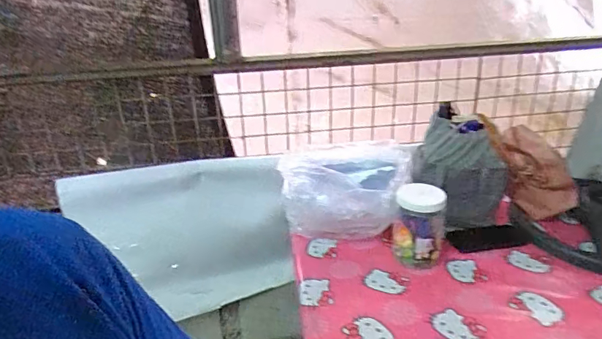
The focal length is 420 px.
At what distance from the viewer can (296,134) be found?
42.18 inches

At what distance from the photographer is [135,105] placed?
3.326ft

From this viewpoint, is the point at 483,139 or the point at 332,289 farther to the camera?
the point at 483,139

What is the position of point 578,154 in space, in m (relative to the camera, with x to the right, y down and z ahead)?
(0.789, -0.043, 1.199)

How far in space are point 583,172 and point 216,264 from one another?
1.073m

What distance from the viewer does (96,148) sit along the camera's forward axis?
1013mm

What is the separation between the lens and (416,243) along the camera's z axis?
34.24 inches

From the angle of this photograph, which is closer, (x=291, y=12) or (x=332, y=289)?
(x=332, y=289)

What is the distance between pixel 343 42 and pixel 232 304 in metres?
0.770

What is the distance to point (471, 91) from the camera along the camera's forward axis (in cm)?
108.9

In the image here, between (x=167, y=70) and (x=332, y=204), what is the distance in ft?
1.637

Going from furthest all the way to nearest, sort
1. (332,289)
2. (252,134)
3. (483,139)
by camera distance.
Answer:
(252,134) > (483,139) > (332,289)

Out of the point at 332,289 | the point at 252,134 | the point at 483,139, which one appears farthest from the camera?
the point at 252,134

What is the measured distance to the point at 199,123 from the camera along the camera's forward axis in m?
1.049

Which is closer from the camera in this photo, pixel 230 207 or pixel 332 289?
pixel 332 289

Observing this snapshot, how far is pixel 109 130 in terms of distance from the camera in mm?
1015

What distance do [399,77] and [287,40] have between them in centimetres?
29.7

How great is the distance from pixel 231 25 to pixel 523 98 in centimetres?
78.1

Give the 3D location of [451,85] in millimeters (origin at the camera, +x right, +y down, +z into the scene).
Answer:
(384, -216, 1078)

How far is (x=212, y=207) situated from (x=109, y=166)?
0.266 meters

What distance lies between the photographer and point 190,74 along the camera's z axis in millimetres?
989

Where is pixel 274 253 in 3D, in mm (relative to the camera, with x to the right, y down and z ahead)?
(-72, 229, 1142)

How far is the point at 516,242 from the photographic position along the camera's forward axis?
3.134 feet
